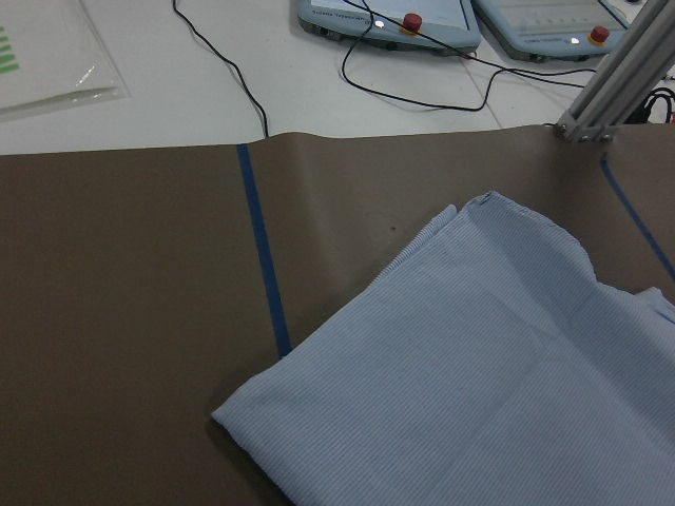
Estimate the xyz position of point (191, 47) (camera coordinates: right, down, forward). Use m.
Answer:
(-0.207, -0.293, 0.691)

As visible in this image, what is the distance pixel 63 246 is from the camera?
374 millimetres

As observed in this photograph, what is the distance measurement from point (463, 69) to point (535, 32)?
0.168m

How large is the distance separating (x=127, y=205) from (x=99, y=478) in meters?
0.210

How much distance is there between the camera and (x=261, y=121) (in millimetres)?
638

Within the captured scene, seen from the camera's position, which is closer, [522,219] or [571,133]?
[522,219]

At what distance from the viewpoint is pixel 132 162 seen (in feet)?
1.408

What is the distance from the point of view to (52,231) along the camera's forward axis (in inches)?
14.92

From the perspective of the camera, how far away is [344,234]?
17.04 inches

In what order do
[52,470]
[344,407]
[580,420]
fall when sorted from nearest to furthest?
[52,470] < [344,407] < [580,420]

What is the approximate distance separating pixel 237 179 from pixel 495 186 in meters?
0.259

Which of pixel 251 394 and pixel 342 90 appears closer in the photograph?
pixel 251 394

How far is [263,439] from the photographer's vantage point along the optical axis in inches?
12.76

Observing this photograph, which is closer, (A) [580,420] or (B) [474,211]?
(A) [580,420]

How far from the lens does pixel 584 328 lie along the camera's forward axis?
16.89 inches

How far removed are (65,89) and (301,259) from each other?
1.350ft

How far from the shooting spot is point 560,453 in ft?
1.187

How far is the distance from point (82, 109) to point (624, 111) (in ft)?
2.056

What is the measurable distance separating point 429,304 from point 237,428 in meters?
0.181

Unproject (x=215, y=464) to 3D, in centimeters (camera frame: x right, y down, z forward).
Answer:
(-7.8, 13.3, 31.2)

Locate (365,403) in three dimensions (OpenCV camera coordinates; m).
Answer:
(0.020, 0.106, 0.352)

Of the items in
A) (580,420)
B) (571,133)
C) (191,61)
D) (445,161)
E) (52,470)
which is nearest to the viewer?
(52,470)

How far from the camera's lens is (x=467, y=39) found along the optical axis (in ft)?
2.571
